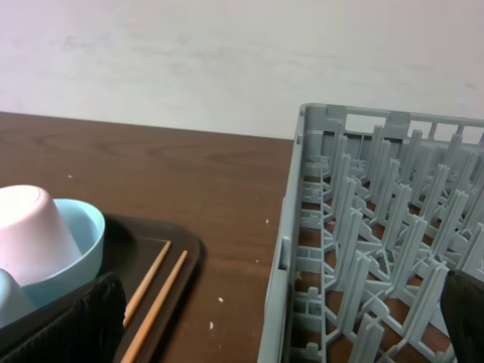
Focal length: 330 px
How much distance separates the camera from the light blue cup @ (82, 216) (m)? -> ~0.316 m
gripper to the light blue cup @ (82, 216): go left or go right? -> Left
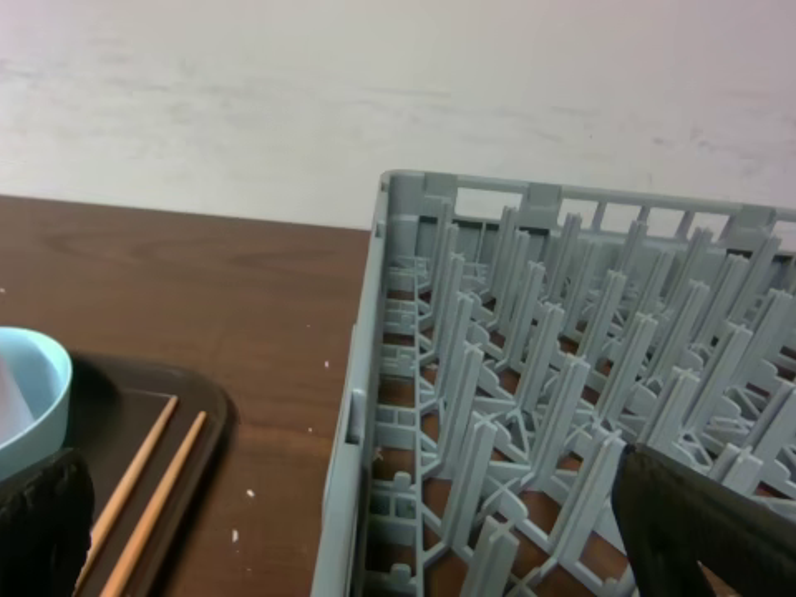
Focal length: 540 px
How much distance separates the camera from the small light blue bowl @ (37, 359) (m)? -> ~0.310 m
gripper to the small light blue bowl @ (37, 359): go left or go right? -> Left
